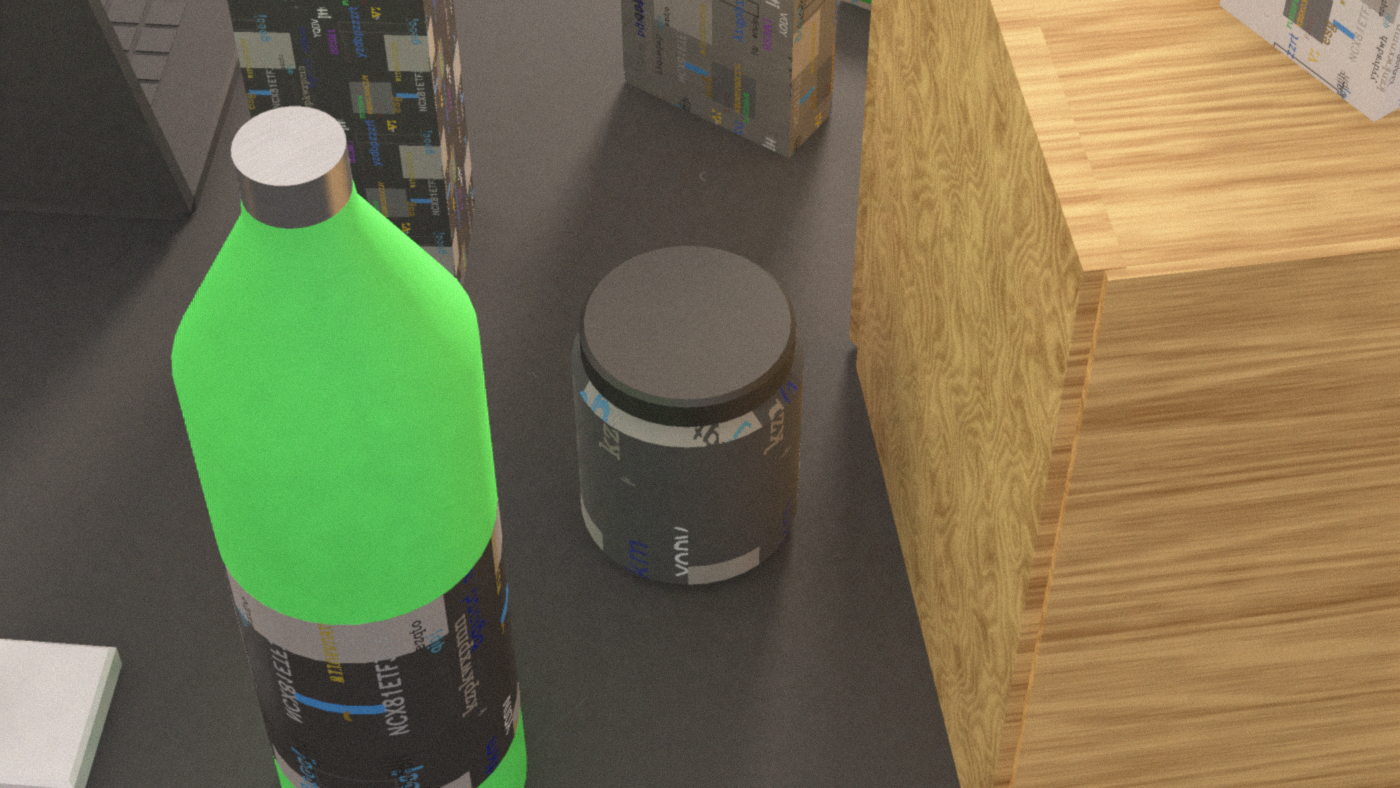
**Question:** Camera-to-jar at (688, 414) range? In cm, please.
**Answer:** 83.0

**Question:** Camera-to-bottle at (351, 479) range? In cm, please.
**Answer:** 65.8

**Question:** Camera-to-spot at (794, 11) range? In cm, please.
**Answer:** 99.6

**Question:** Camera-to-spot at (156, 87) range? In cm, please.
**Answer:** 107.4

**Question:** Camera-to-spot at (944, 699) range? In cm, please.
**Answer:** 86.3

